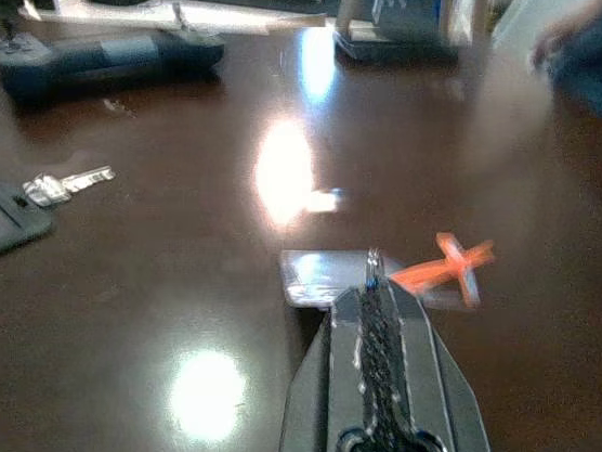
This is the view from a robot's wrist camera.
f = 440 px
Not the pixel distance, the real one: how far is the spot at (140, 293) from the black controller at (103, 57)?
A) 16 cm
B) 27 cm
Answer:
B) 27 cm
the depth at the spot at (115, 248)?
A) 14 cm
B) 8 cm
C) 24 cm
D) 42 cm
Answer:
C) 24 cm
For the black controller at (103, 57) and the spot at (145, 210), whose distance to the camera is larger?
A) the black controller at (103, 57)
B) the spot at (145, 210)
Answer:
A) the black controller at (103, 57)
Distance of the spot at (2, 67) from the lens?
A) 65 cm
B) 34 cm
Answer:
B) 34 cm
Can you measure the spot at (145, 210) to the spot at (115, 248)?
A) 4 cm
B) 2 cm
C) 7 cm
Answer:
A) 4 cm
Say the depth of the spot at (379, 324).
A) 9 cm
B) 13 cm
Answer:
A) 9 cm
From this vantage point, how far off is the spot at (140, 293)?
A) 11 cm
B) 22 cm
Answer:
B) 22 cm
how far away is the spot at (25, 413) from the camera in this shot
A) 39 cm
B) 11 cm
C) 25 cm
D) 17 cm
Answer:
D) 17 cm
